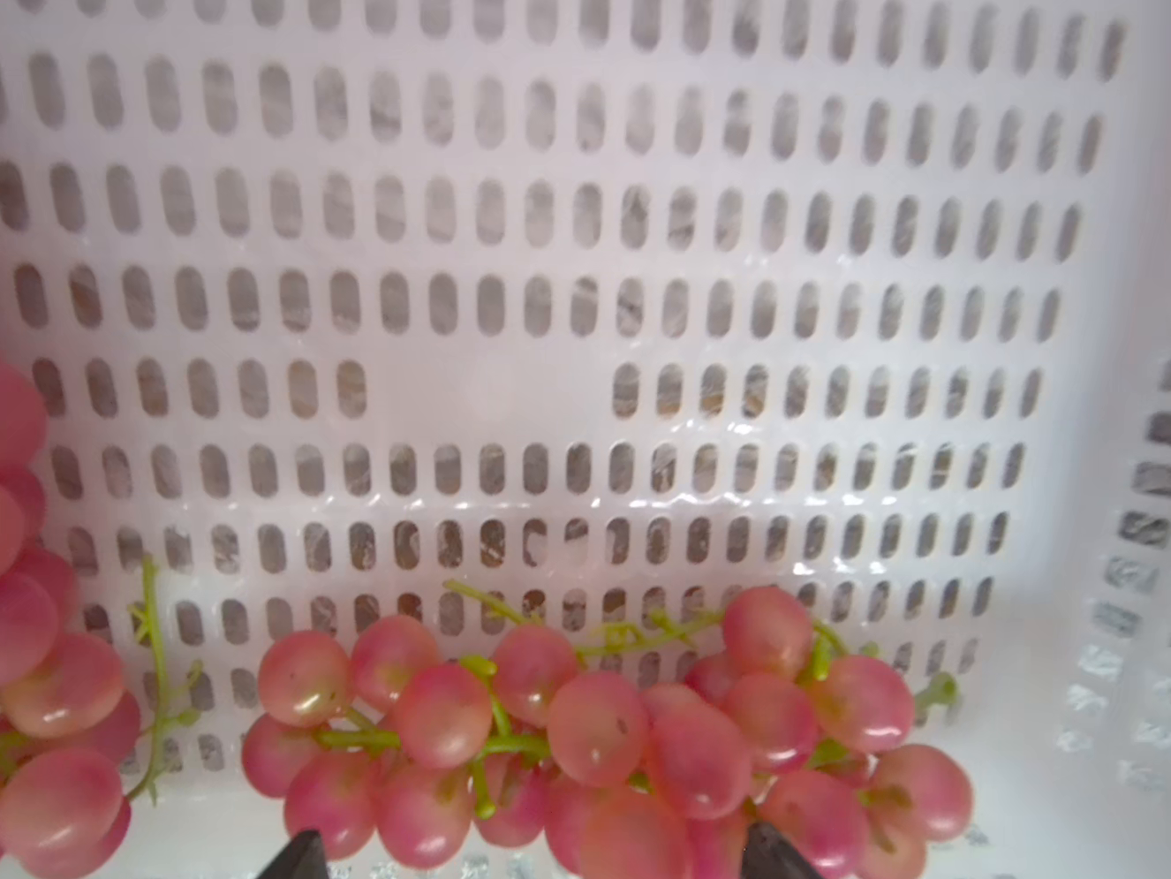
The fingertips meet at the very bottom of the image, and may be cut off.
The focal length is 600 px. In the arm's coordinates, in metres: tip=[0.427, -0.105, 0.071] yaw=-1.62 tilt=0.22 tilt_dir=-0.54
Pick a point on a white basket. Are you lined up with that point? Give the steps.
White basket: pixel (394, 270)
Where the gripper would land: (527, 769)
Offset right in the picture ≈ -0.022 m
Offset up in the picture ≈ 0.087 m
Picture right, in the arm's axes = (cos(yaw), sin(yaw)) = (cos(-1.62), sin(-1.62)) = (-0.049, -0.999)
Picture up, in the arm's axes = (-sin(yaw), cos(yaw)) = (0.999, -0.049)
Move = offset right × picture right + offset up × picture up = -0.022 × (-0.049, -0.999) + 0.087 × (0.999, -0.049) = (0.088, 0.018) m
Goal = tip + move = (0.427, -0.105) + (0.088, 0.018) = (0.515, -0.087) m
Length of the move = √(0.088² + 0.018²) = 0.090 m
Lined up (within 0.02 m)? 0.090 ≥ 0.02, so no
